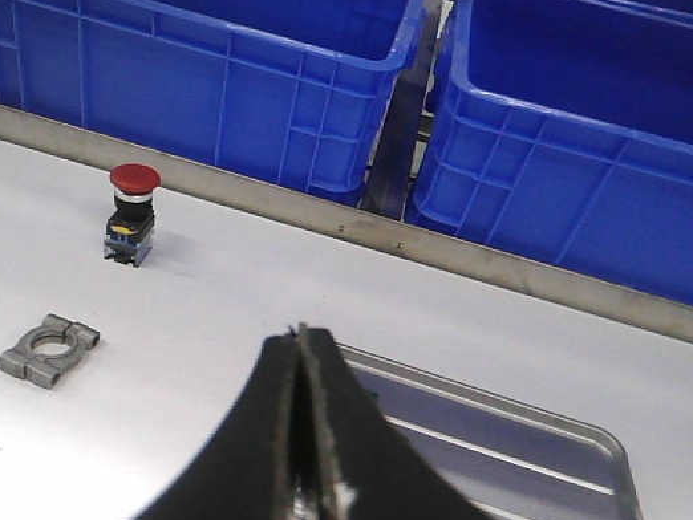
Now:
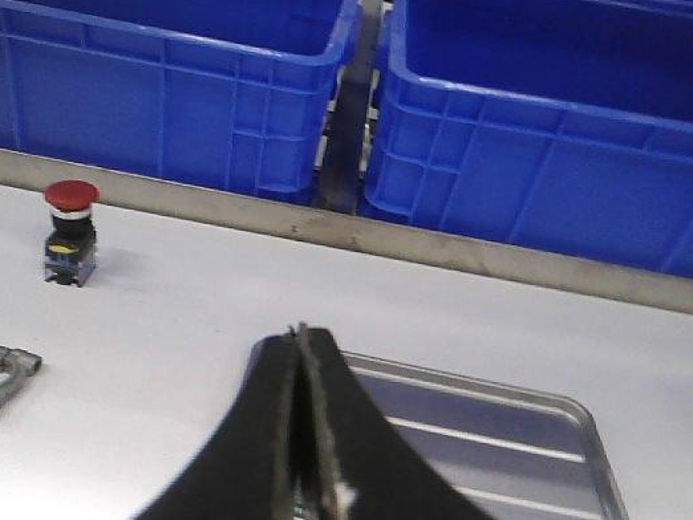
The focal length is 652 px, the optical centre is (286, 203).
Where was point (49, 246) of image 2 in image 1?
[111, 225]
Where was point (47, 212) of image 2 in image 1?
[110, 193]
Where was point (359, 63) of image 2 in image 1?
[417, 64]
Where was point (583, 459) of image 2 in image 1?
[612, 492]
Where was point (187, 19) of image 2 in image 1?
[250, 7]
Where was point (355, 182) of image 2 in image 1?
[404, 187]
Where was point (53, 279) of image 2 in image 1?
[112, 257]
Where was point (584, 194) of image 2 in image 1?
[637, 222]
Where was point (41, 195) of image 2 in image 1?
[105, 174]
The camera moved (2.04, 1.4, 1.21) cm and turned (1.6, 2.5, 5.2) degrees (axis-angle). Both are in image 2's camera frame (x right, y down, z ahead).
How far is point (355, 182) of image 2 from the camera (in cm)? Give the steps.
Same point in image 1: (404, 187)
Lens distortion: small
Corrected for the turn = (404, 187) rotated by (-1.6, -2.5, -5.2) degrees = (374, 196)
Shift in x = 374 − 355 = 19 px
Pixels from centre = 374 − 286 = 88 px
Depth = (focal length × move right − pixels from centre × move ahead) ÷ shift = (652 × 2.04 − 88 × 1.21) ÷ 19 = (1330.08 − 106.48) ÷ 19 = 1223.6 ÷ 19 = 64.4 cm
